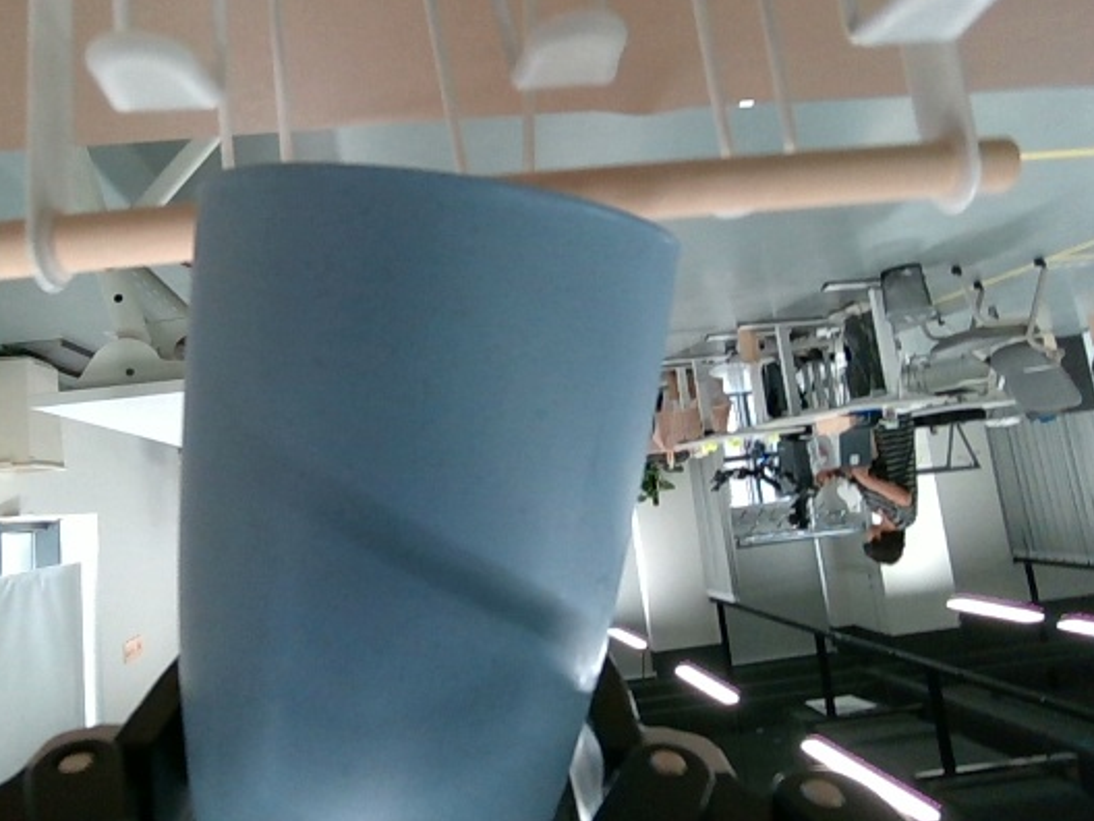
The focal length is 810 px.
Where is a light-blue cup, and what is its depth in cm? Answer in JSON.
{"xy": [423, 525], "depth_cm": 9.2}
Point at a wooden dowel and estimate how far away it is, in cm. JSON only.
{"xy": [773, 183], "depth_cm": 19.2}
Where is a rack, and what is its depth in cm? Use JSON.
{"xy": [568, 50], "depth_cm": 18.6}
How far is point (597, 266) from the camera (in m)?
0.091
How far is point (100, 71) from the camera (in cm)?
14.2
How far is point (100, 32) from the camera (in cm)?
37.3
